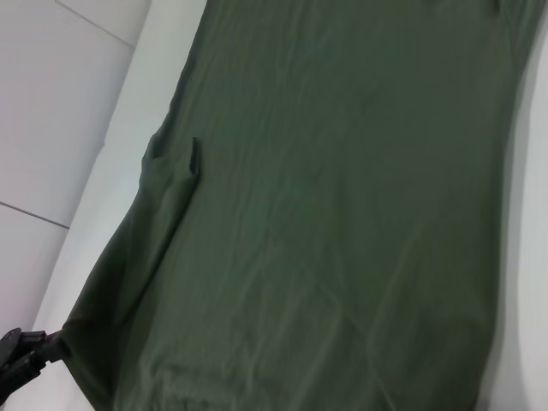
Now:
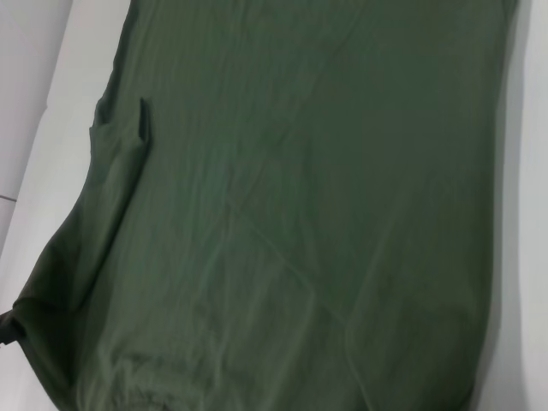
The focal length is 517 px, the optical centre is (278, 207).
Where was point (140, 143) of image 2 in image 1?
[191, 176]
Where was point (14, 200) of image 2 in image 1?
[67, 228]
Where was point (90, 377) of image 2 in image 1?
[130, 387]
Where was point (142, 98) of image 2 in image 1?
[195, 138]
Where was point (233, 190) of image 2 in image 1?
[273, 217]
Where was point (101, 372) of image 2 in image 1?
[141, 383]
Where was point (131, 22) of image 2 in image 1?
[188, 70]
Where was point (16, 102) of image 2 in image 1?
[77, 138]
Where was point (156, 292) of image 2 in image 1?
[197, 309]
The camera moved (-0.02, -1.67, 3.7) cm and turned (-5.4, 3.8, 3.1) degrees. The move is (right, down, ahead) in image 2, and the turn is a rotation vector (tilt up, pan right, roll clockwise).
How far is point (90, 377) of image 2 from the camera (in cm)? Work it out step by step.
In image 1: (130, 387)
Lens distortion: small
Without the rotation = (130, 387) rotated by (5.4, -3.8, -3.1) degrees = (106, 346)
Shift in y = 346 − 377 = -31 px
Pixels from centre = 346 − 207 = 139 px
Depth = (focal length × move down − pixels from centre × move ahead) ÷ shift = (517 × (-1.67) − 139 × 3.7) ÷ (-31) = (-863.39 − 514.3) ÷ (-31) = -1377.69 ÷ (-31) = 44.4 cm
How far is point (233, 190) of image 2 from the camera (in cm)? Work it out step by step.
In image 1: (273, 217)
Lens distortion: small
Without the rotation = (273, 217) rotated by (5.4, -3.8, -3.1) degrees = (238, 169)
Shift in y = 169 − 190 = -21 px
Pixels from centre = 169 − 207 = -38 px
Depth = (focal length × move down − pixels from centre × move ahead) ÷ shift = (517 × (-1.67) − (-38) × 3.7) ÷ (-21) = (-863.39 − (-140.6)) ÷ (-21) = -722.79 ÷ (-21) = 34.4 cm
